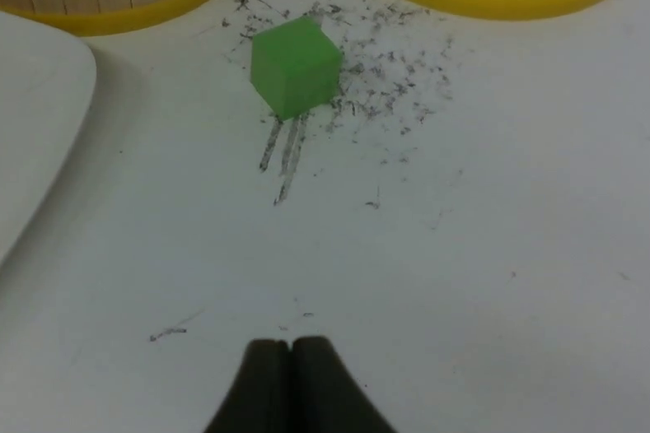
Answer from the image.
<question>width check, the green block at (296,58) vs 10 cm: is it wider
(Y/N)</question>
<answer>N</answer>
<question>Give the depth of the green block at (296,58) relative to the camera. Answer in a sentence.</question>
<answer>The green block at (296,58) lies at roughly 38.0 cm from the camera.</answer>
